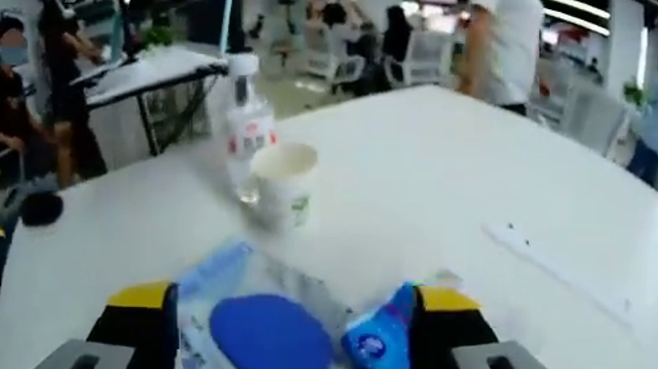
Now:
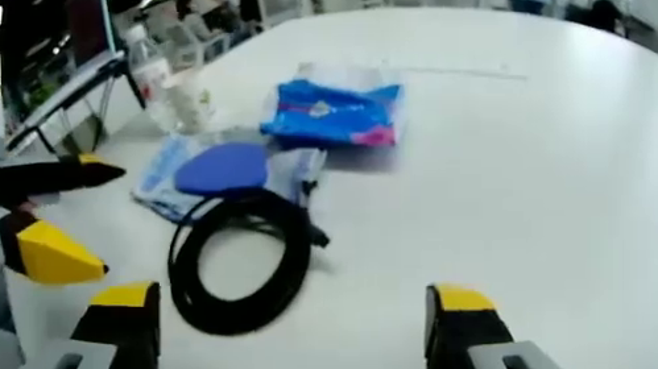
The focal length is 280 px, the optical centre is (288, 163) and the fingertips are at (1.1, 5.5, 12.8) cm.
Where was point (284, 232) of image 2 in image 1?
out of view
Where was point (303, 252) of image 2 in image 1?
out of view
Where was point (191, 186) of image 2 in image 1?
[230, 346]
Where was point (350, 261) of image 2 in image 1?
out of view
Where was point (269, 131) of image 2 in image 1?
[347, 345]
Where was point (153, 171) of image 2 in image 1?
[196, 276]
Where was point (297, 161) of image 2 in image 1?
out of view
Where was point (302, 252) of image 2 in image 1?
out of view
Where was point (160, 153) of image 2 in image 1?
[213, 254]
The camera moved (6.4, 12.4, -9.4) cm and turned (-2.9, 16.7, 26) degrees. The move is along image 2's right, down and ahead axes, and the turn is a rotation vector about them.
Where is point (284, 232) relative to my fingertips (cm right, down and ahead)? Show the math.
Same point in image 1: out of view, so can't triangulate
Depth by eye ≈ 18.4 cm
Right of the camera = (x - centre x) × depth / focal length = (284 - 288) × 18.4 / 280 = -0.3 cm
Down from the camera = (y - centre y) × depth / focal length = (232 - 163) × 18.4 / 280 = 4.5 cm
From the fingertips = (right, down, depth) - fingertips = (-0.3, 4.5, 18.4) - (1.1, 5.5, 12.8) = (-1.4, -1.0, 5.6) cm
Would the fingertips close on that exact spot? no
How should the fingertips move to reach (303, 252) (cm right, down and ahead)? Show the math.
Same point in image 1: out of view, so can't triangulate
Depth by eye ≈ 16.9 cm
Right of the camera = (x - centre x) × depth / focal length = (303 - 288) × 16.9 / 280 = 0.9 cm
Down from the camera = (y - centre y) × depth / focal length = (252 - 163) × 16.9 / 280 = 5.4 cm
From the fingertips = (right, down, depth) - fingertips = (0.9, 5.4, 16.9) - (1.1, 5.5, 12.8) = (-0.2, -0.1, 4.1) cm
Would the fingertips close on that exact spot? no
